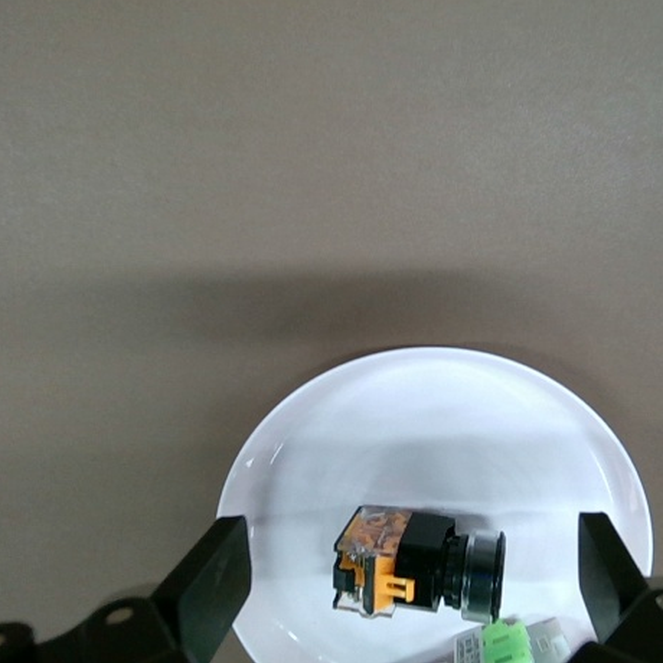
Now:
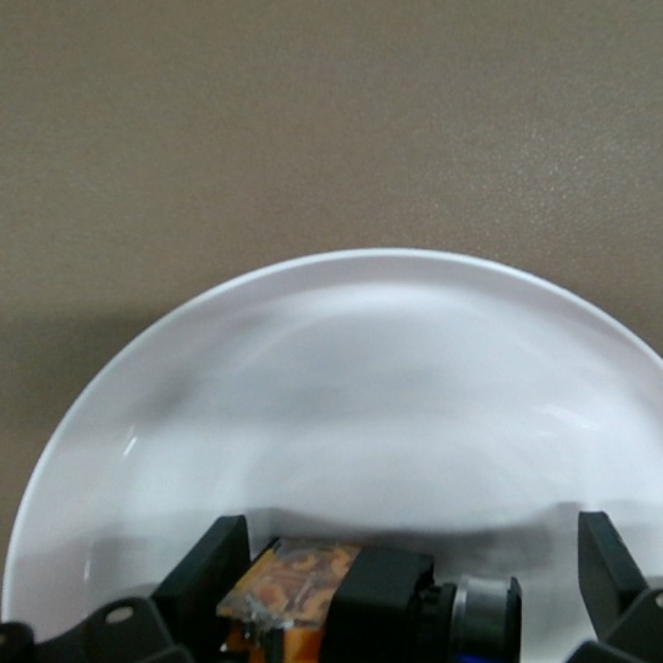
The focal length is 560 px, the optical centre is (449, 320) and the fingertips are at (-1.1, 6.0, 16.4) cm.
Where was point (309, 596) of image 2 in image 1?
[386, 540]
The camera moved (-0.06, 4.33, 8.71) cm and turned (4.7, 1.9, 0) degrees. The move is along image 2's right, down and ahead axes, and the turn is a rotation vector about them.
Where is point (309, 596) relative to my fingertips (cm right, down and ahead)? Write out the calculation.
Same point in image 1: (386, 540)
Lens distortion: small
Without the rotation = (386, 540) rotated by (-4.7, -1.9, 0) degrees = (364, 596)
Parallax in x = 364 - 309 = 55 px
Pixels from centre = 364 - 449 = -85 px
Depth = (focal length * move right - pixels from centre * move ahead) / parallax = (560 * (-0.06) - (-85) * 8.71) / 55 = (-33.6 - (-740.35)) / 55 = 706.75 / 55 = 12.8 cm
Right of the camera = (x - centre x) * depth / focal length = (309 - 449) * 12.8 / 560 = -3.2 cm
Down from the camera = (y - centre y) * depth / focal length = (596 - 320) * 12.8 / 560 = 6.3 cm
From the fingertips = (right, down, depth) - fingertips = (-3.2, 6.3, 12.8) - (-1.1, 6.0, 16.4) = (-2.1, 0.3, -3.6) cm
Between the fingers? maybe
